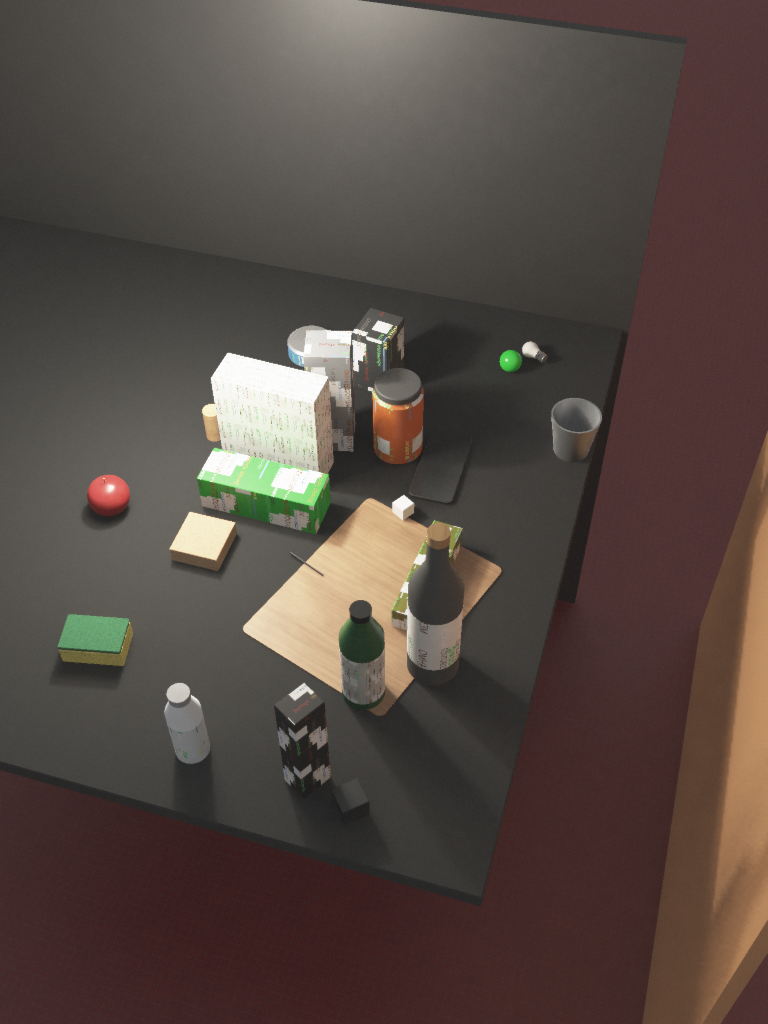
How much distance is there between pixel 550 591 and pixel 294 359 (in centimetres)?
66.8

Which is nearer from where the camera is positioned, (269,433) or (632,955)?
(269,433)

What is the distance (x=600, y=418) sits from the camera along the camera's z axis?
6.302ft

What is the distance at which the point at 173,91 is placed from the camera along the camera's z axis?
209.1cm

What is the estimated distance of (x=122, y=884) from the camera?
238.8cm

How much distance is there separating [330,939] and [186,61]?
167.9cm

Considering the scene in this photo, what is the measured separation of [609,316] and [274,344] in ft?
2.064

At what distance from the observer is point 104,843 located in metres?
2.447

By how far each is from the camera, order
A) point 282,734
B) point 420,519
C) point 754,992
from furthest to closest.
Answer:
point 754,992, point 420,519, point 282,734

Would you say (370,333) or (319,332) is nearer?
(319,332)

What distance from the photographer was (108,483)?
1.860 m

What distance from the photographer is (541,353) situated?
83.32 inches

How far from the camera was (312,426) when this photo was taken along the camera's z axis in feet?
5.985

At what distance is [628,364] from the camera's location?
341.1cm

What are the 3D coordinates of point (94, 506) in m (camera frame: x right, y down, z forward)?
(-0.463, -0.009, 1.862)

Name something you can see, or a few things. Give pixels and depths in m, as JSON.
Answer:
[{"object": "jar", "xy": [398, 415], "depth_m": 1.874}]

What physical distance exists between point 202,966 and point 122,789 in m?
0.869

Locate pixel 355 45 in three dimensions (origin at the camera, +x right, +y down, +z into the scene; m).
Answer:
(-0.047, -0.771, 1.923)
